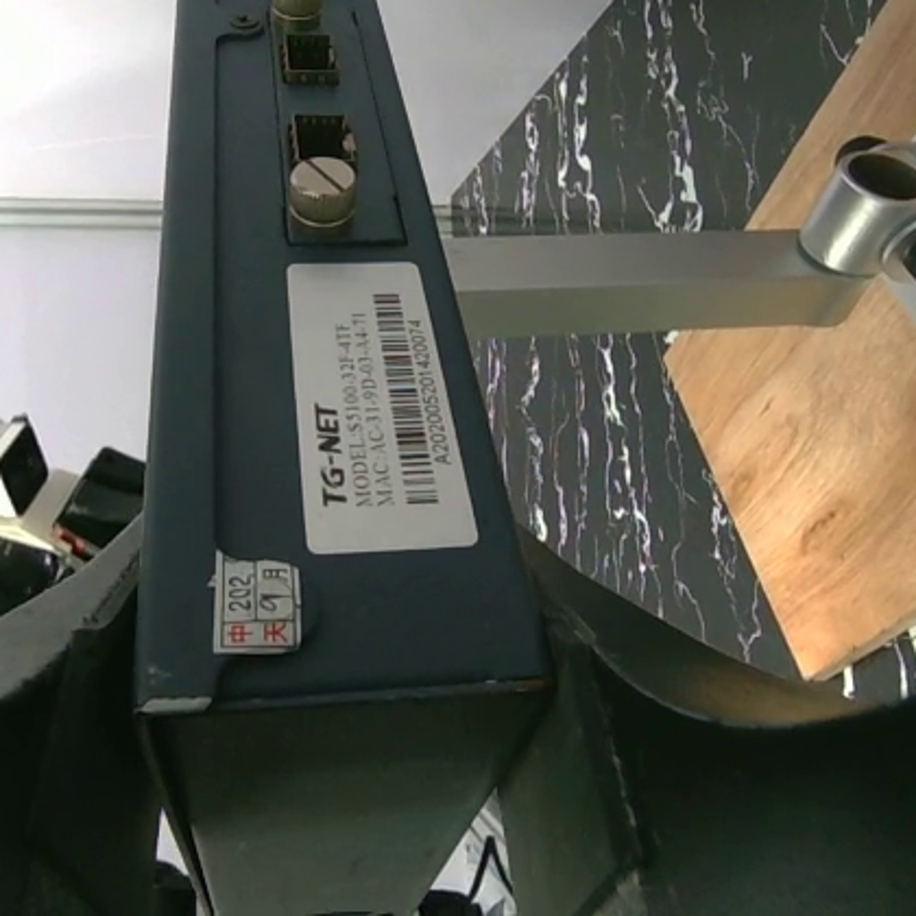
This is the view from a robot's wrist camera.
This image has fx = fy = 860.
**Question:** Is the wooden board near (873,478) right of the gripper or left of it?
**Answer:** Hmm, right.

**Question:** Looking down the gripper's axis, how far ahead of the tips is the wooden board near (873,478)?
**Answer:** 0.143 meters or so.

